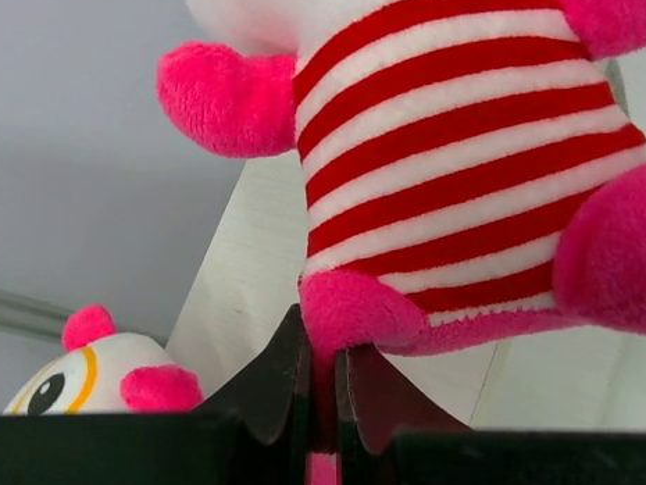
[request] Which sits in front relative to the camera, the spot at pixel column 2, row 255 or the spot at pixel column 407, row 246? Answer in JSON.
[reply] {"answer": "spot at pixel column 407, row 246"}
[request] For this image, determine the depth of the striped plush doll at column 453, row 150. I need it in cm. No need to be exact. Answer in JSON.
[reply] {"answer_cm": 11}
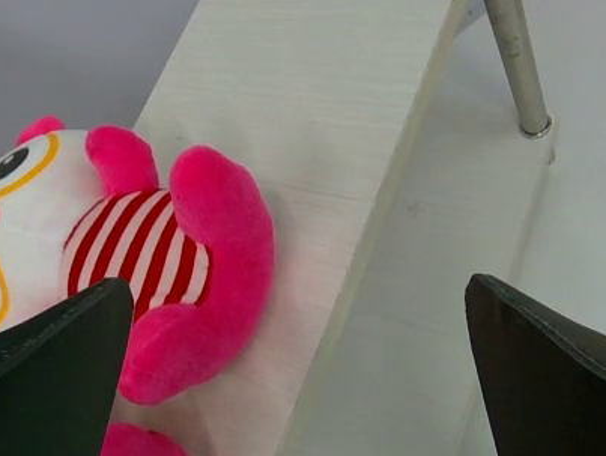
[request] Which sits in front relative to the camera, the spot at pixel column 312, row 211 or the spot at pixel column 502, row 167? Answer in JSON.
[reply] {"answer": "spot at pixel column 312, row 211"}
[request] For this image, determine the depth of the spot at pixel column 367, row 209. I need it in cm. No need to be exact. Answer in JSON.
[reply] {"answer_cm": 29}
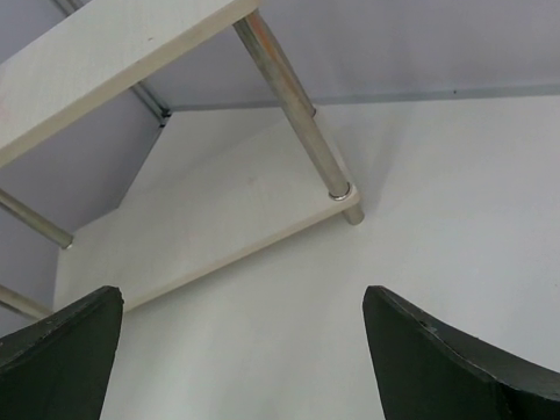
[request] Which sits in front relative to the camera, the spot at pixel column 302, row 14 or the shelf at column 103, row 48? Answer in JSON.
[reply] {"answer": "shelf at column 103, row 48"}
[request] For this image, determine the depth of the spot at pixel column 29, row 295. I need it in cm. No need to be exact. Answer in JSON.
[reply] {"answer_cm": 80}
